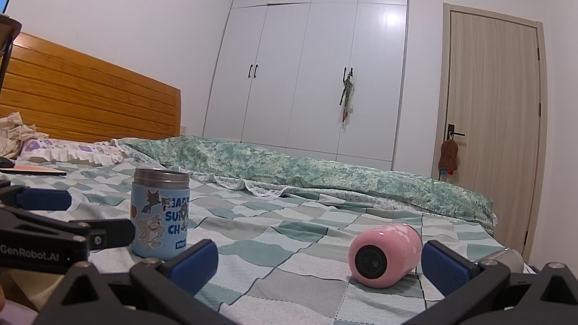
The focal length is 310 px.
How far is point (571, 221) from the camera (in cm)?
155.8
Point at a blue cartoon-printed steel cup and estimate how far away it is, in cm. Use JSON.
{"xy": [160, 194], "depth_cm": 35.0}
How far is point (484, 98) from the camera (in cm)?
219.8
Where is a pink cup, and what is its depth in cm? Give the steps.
Pixel: (381, 254)
Opposite edges: (378, 227), (393, 284)
Size in the image = sqrt((393 - 378)^2 + (284 - 227)^2) = 59 px
True size ≈ 7.8 cm
Distance = focal length * true size / size in the image = 310 * 7.8 / 59 = 41.0 cm
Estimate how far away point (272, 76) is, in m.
2.67
